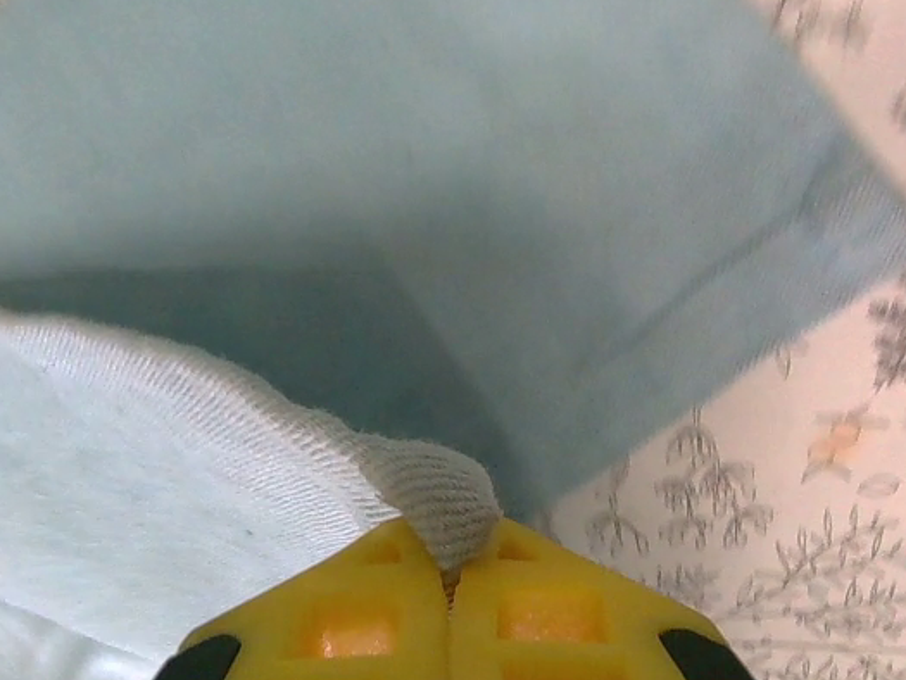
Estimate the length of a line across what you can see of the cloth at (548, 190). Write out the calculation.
Actual size ≈ 26.5 cm
Opposite edges: (9, 4), (849, 294)
Apparent size = √((849 − 9)² + (294 − 4)²) = 889 px
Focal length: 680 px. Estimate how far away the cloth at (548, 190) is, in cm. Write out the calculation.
Depth = focal length × actual size ÷ apparent size = 680 × 26.5 ÷ 889 = 20.3 cm
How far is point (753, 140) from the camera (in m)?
0.171
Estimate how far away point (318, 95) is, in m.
0.196
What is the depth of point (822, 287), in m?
0.173
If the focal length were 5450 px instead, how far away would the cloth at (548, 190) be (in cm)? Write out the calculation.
Depth = focal length × actual size ÷ apparent size = 5450 × 26.5 ÷ 889 = 162.5 cm
